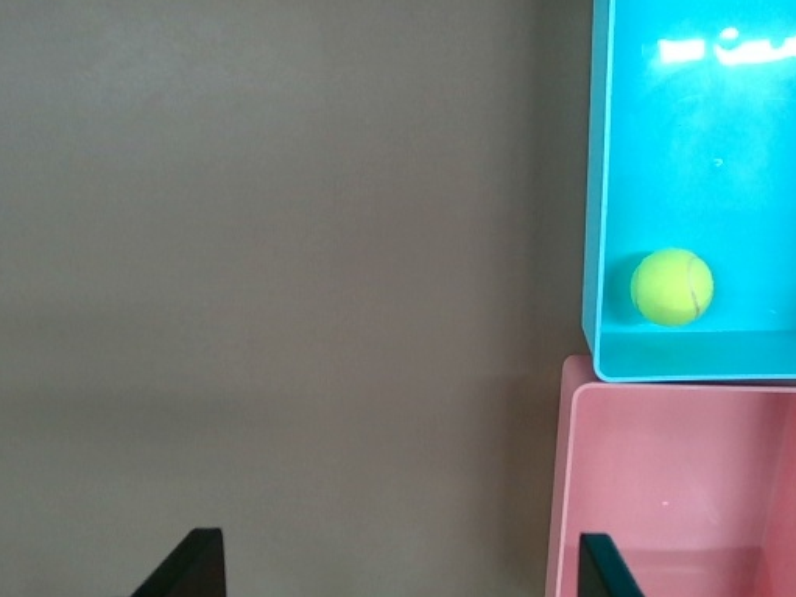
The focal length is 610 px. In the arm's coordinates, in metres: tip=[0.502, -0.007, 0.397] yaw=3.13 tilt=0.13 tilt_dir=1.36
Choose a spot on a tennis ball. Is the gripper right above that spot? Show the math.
Tennis ball: pixel (673, 286)
Going straight down, the gripper lands at: (439, 296)
Gap right in the image ≈ 0.183 m
Gap up in the image ≈ 0.014 m
Image right, in the arm's axes = (cos(yaw), sin(yaw)) = (cos(3.13), sin(3.13)) = (-1.000, 0.012)
Image up, in the arm's axes = (-sin(yaw), cos(yaw)) = (-0.012, -1.000)
Move = gap right * image right + gap up * image up = 0.183 * (-1.000, 0.012) + 0.014 * (-0.012, -1.000) = (-0.183, -0.012) m
Goal = tip + move = (0.502, -0.007) + (-0.183, -0.012) = (0.319, -0.019) m
Distance to move = sqrt((-0.183)^2 + (-0.012)^2) = 0.183 m
Lined up (within 0.02 m)? 0.183 >= 0.02, so no
